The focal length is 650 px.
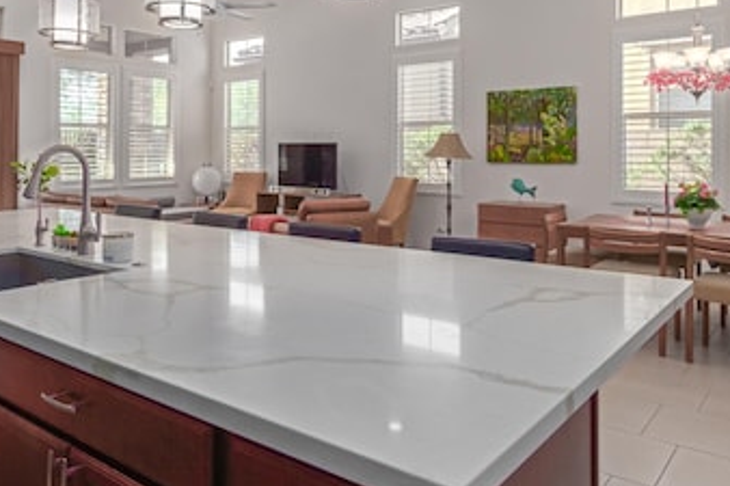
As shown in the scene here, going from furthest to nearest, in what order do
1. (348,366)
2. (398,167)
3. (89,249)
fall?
(398,167) > (89,249) > (348,366)

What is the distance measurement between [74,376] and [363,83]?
6671 mm

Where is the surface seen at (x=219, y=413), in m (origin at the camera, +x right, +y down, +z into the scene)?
(-0.22, 0.25, 0.98)

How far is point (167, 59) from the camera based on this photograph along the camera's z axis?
8.45 m

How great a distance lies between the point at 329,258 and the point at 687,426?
76.3 inches

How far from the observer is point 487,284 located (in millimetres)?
1827

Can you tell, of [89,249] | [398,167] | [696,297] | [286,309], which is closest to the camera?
[286,309]

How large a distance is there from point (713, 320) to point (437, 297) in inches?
161

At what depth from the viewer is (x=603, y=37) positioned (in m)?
5.96

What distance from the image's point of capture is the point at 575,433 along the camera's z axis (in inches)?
55.8

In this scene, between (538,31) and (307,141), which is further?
(307,141)

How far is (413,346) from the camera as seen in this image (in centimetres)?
125

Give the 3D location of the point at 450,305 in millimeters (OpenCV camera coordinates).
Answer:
(198, 140, 1581)

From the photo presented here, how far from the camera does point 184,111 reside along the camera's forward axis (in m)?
8.75

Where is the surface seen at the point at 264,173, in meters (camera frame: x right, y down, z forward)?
(-1.32, -0.92, 8.34)

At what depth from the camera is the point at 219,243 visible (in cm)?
252

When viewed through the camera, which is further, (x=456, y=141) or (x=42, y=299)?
(x=456, y=141)

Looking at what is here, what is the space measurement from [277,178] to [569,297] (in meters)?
6.75

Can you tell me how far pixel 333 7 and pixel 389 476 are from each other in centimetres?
753

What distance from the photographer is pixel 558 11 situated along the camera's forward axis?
6.16 m

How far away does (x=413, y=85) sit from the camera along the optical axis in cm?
719

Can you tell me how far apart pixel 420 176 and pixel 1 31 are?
493cm

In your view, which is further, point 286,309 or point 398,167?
point 398,167
